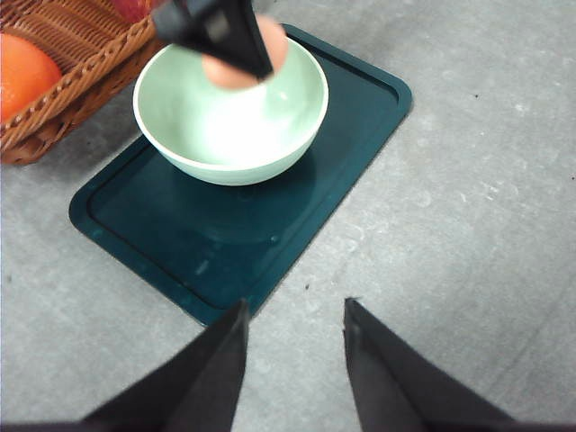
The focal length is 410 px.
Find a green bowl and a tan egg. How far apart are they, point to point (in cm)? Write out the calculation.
Green bowl: at (227, 137), depth ~ 32.7 cm
Tan egg: at (225, 76), depth ~ 23.9 cm
Offset across the image ~ 2.3 cm
Depth offset = 32.7 - 23.9 = 8.8 cm
Total distance = sqrt(offset across the image**2 + depth offset**2) = sqrt(2.3**2 + 8.8**2) = 9.1 cm
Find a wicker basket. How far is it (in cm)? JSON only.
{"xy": [101, 51], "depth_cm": 29.6}
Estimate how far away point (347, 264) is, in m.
0.29
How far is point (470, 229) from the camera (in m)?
0.31
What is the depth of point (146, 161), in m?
0.33
